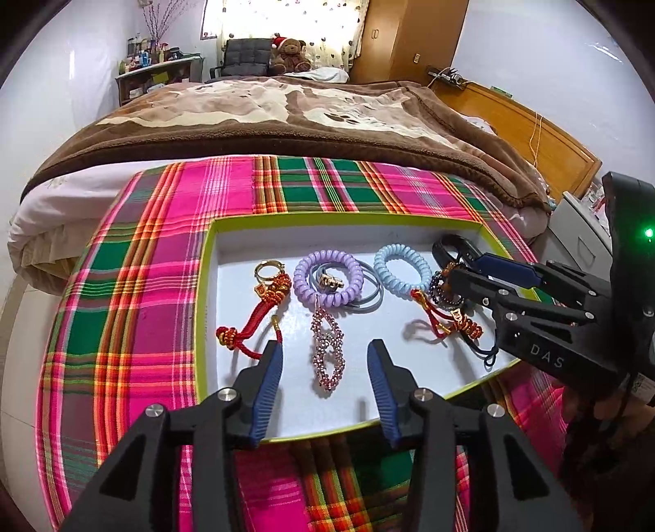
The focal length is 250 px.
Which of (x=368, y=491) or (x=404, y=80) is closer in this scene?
(x=368, y=491)

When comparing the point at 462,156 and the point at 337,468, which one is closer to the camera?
the point at 337,468

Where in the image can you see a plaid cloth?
(135, 287)

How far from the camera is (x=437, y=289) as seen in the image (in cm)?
19.0

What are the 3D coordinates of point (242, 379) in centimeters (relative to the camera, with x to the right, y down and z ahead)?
(-3.0, 3.6, 8.6)

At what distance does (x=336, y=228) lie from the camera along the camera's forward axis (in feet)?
0.668

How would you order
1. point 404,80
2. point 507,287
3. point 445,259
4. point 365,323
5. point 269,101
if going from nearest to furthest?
1. point 507,287
2. point 365,323
3. point 445,259
4. point 269,101
5. point 404,80

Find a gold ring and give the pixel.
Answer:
(280, 264)

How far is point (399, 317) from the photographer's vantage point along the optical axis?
17.9cm

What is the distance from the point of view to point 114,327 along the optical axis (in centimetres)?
13.1

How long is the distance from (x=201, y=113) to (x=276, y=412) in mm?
797

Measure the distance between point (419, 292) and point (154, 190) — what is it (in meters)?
0.296

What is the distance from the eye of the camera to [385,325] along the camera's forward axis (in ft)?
0.567

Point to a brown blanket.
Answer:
[287,123]

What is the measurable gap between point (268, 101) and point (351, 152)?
23.53 inches

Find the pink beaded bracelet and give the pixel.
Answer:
(328, 348)

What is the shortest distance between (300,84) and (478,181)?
1.325 metres

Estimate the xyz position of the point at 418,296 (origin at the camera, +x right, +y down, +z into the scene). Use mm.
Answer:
(63, 10, 158)

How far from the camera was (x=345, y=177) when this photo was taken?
30.3cm

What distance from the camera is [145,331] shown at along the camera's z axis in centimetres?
13.8

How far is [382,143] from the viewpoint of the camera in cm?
45.9
